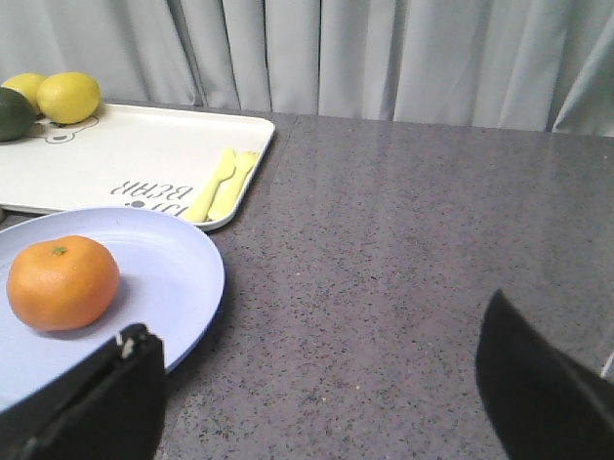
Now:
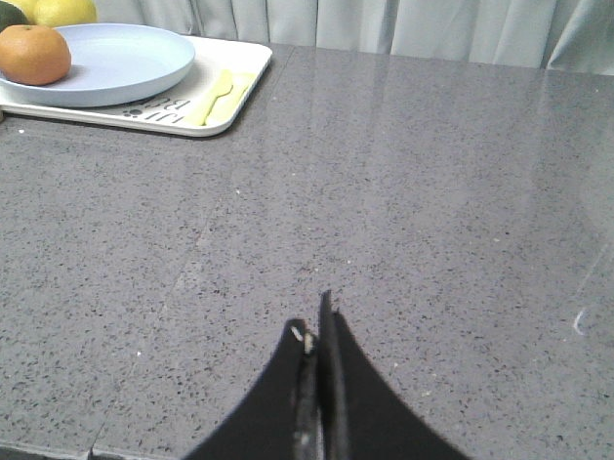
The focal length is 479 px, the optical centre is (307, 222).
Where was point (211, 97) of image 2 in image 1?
[214, 182]
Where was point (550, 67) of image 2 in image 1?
[555, 130]
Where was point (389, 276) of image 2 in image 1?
[401, 405]
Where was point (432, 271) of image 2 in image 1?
[447, 397]
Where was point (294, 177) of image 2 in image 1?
[298, 277]
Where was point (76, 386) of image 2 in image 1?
out of view
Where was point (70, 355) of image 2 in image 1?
out of view
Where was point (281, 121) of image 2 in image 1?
[284, 207]
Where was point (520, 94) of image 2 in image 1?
[527, 164]
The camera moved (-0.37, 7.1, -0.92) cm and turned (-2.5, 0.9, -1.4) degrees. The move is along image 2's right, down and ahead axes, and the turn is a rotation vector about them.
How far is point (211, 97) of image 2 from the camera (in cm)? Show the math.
In image 1: (214, 182)
Lens distortion: small
Corrected for the turn = (214, 182) rotated by (2.5, -0.9, 1.4) degrees = (207, 158)
Disparity in y = 158 - 97 = 61 px
Pixels from centre = 158 - 222 = -64 px
Depth = (focal length * move down - pixels from centre * move ahead) / disparity = (479 * 7.1 - (-64) * (-0.92)) / 61 = (3400.9 - 58.88) / 61 = 3342.02 / 61 = 54.8 cm
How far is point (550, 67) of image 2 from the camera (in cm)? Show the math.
In image 1: (555, 130)
Lens distortion: small
Corrected for the turn = (555, 130) rotated by (2.5, -0.9, 1.4) degrees = (550, 115)
Disparity in y = 115 - 67 = 48 px
Pixels from centre = 115 - 222 = -107 px
Depth = (focal length * move down - pixels from centre * move ahead) / disparity = (479 * 7.1 - (-107) * (-0.92)) / 48 = (3400.9 - 98.44) / 48 = 3302.46 / 48 = 68.8 cm
